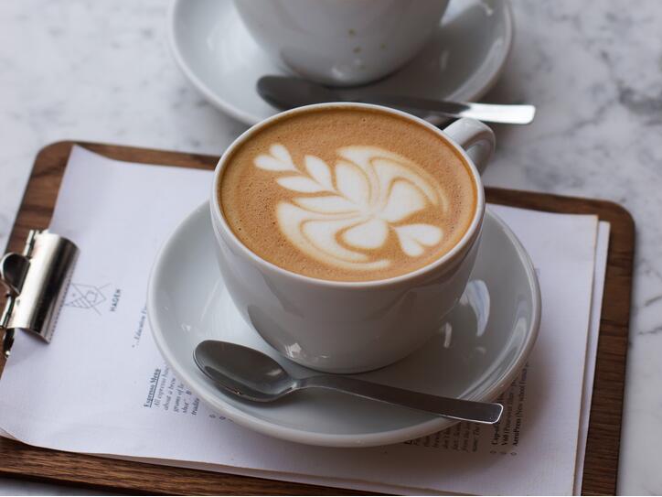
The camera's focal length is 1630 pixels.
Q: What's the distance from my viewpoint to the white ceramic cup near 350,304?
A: approx. 57.8 cm
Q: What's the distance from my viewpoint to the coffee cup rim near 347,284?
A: approx. 57.1 cm
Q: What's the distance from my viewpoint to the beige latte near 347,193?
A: approx. 61.4 cm
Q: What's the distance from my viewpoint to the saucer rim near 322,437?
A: approx. 58.9 cm
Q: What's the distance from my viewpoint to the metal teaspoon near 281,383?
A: approx. 61.1 cm
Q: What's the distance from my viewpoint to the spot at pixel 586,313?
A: approx. 66.4 cm
